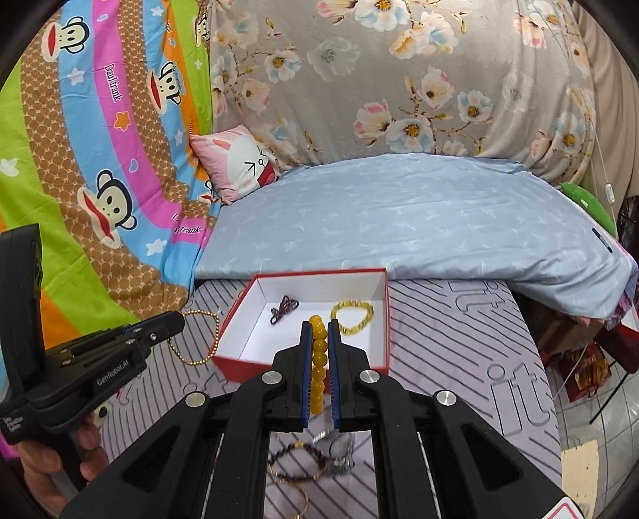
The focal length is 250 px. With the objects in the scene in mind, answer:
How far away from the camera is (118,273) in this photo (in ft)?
1.39

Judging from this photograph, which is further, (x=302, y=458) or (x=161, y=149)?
(x=161, y=149)

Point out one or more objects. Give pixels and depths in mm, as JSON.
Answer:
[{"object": "box", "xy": [247, 367], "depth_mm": 279}, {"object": "watch", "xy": [335, 447], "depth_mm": 225}]

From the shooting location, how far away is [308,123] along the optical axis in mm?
1000

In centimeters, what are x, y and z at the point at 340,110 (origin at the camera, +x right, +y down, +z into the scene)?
(8.6, -69.6, 93.0)

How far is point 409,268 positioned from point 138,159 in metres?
0.79

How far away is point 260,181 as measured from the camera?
1042mm

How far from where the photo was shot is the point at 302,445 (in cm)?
23.2

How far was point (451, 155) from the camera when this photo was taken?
956mm

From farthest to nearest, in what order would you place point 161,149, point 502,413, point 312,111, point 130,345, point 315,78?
point 312,111, point 315,78, point 161,149, point 502,413, point 130,345

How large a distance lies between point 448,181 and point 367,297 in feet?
2.04

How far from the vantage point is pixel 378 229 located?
1.808ft

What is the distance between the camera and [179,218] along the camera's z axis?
2.222 ft

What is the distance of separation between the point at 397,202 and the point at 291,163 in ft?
2.31

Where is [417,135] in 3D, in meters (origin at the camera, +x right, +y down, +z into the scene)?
(0.434, -0.598, 0.939)

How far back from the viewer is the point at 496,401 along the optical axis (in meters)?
0.21

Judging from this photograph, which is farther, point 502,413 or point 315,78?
point 315,78

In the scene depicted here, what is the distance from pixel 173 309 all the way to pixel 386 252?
48.9 cm
